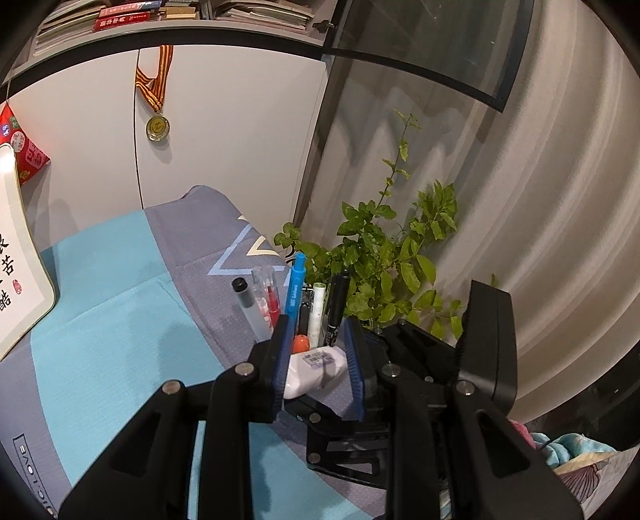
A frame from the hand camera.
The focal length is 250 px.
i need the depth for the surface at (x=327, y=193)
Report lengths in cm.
About 89.7 centimetres
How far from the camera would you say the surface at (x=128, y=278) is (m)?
About 0.253 metres
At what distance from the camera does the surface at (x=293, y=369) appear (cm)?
About 13.2 centimetres
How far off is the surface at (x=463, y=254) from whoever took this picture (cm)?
About 58.1 centimetres
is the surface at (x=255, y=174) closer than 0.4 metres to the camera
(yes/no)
No
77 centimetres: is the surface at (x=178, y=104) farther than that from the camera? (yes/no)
No
